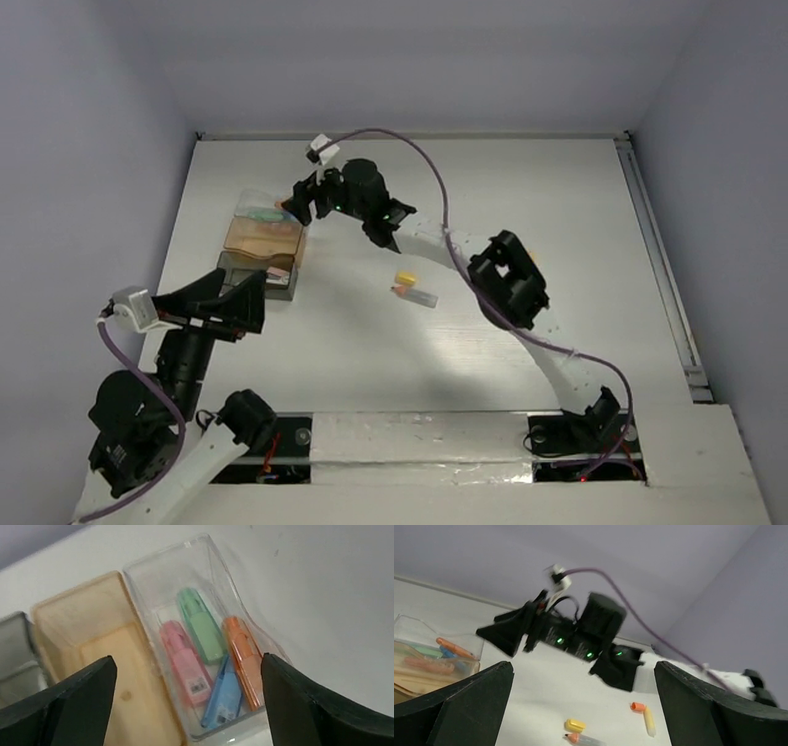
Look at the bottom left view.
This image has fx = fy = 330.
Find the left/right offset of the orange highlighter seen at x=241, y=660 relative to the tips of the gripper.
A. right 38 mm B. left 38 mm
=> A
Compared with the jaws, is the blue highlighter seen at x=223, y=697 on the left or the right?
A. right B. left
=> A
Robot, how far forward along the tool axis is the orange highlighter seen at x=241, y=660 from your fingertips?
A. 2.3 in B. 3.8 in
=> A
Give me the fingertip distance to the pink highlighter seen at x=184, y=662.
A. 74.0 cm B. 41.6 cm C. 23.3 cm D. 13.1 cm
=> D
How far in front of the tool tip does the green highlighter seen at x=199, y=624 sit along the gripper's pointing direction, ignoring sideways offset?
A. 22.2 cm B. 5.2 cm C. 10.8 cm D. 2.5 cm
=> C
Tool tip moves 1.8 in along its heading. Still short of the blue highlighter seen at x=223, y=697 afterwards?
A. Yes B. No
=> B
